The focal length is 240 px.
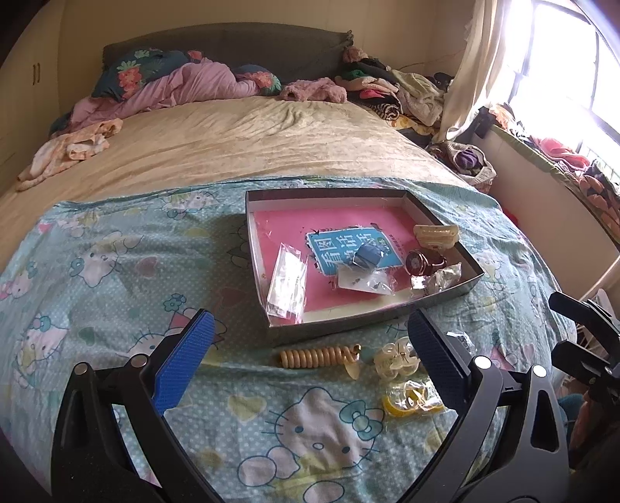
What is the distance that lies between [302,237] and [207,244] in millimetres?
129

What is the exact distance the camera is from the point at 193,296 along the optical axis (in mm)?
235

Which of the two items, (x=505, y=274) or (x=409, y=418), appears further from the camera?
(x=505, y=274)

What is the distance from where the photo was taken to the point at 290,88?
3.753 ft

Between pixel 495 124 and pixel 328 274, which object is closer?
pixel 328 274

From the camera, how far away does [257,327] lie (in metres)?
0.224

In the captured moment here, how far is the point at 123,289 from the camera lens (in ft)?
0.720

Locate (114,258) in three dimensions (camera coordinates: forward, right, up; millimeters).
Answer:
(241, -262, -16)

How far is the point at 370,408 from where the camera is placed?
0.178m

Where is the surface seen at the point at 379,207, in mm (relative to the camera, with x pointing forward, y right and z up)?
(422, 129, 71)

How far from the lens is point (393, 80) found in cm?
143.5

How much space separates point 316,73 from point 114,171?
176.3 cm

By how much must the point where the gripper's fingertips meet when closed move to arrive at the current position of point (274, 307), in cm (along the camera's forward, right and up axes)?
(8.4, -3.2, -2.1)

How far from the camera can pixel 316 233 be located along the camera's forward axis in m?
0.343

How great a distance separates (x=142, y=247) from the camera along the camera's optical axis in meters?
0.263

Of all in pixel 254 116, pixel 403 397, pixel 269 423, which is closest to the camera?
pixel 269 423

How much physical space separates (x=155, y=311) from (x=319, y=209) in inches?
11.19

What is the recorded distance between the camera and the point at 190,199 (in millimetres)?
362

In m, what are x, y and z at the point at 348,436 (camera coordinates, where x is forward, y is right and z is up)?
(0.155, 0.034, -0.163)

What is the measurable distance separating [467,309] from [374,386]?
185mm

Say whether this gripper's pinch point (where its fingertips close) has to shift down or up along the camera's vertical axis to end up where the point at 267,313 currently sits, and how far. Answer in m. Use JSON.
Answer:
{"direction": "down", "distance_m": 0.025}

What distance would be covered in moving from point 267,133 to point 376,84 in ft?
3.875

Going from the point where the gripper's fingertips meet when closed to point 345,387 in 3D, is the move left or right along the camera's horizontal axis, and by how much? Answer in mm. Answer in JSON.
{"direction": "right", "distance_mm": 33}

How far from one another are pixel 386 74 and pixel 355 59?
0.971ft

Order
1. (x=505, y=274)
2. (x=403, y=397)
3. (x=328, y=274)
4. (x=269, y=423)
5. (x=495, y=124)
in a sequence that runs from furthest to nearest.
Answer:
(x=495, y=124) → (x=505, y=274) → (x=328, y=274) → (x=403, y=397) → (x=269, y=423)

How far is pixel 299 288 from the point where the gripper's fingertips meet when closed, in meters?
0.112

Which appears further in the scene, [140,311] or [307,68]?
[307,68]
